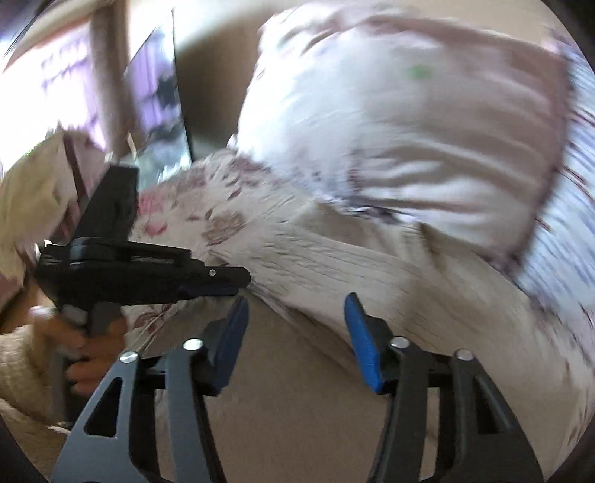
How far away does the spot at (234,253) sit from the point where this was shot, in cm? Digits only.
=> 26.2
Distance of the spot at (297,337) from the lens, in cm? Digits only.
=> 18.7
Given the spot at (271,339) and the spot at (391,360), return the one closer to the camera.
=> spot at (391,360)
Given the spot at (191,204) and the spot at (281,320), return the one closer to the camera.
=> spot at (281,320)
Estimate the distance from the camera to the spot at (212,52). Use cm. Digits only.
=> 48.6
Straight-line distance, the spot at (281,320) to the spot at (212,52), in cm? Digits only.
=> 74.7
